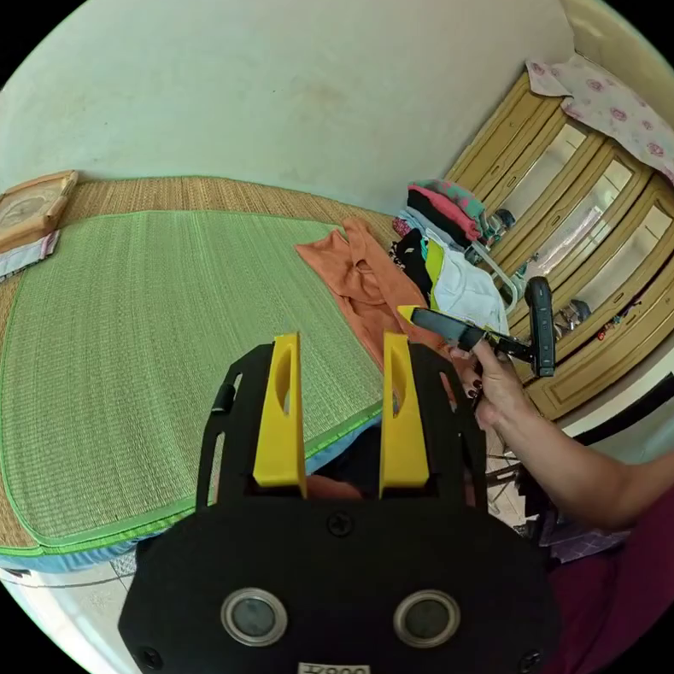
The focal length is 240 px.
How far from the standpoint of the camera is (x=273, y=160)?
2.730ft

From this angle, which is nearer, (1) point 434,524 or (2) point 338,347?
(1) point 434,524

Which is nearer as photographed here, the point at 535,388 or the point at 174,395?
the point at 174,395

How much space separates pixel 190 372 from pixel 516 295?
1641 millimetres

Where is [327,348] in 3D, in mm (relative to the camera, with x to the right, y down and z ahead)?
(-20, 25, 515)

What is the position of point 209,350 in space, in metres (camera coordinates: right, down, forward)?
(-0.221, 0.023, 0.383)

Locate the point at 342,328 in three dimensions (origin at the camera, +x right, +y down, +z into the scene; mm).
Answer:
(12, -21, 575)

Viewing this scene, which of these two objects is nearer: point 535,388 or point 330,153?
point 330,153

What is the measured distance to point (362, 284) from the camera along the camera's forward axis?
0.697m

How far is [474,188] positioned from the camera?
1.281m

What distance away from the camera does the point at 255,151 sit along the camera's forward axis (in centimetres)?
76.1

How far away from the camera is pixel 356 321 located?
1.924 ft

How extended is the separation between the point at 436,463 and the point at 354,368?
45.3cm

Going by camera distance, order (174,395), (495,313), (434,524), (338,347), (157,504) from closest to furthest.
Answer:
1. (434,524)
2. (157,504)
3. (174,395)
4. (338,347)
5. (495,313)

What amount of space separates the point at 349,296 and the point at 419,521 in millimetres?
634

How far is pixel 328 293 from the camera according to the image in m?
0.629

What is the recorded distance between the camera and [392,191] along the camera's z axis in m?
1.322

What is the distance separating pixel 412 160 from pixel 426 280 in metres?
1.004

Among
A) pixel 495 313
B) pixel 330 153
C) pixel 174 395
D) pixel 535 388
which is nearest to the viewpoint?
pixel 174 395

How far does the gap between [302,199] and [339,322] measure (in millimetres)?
728

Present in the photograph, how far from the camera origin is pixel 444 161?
128.1 centimetres

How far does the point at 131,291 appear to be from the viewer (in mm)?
362

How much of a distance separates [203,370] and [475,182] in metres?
1.830
